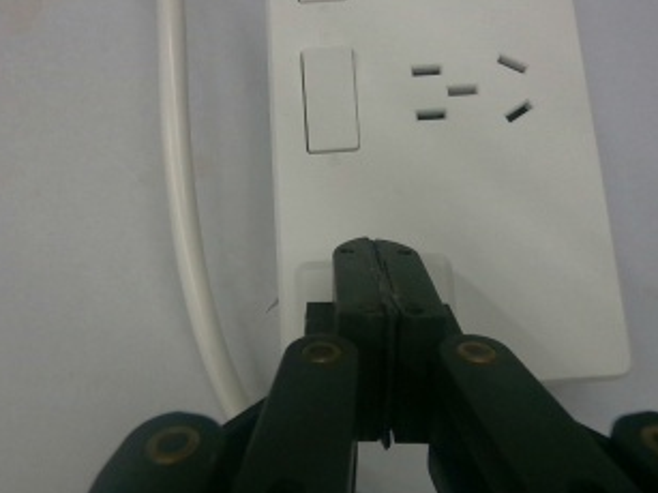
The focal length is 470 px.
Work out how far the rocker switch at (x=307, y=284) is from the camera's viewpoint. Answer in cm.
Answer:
roughly 11.5 cm
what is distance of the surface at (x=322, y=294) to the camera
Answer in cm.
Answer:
roughly 10.9 cm
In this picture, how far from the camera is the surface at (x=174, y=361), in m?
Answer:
roughly 0.139 m
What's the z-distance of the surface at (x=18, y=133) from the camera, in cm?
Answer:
roughly 15.2 cm
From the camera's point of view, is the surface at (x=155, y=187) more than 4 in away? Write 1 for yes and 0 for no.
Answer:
1
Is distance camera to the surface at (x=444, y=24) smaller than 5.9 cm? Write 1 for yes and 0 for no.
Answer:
0
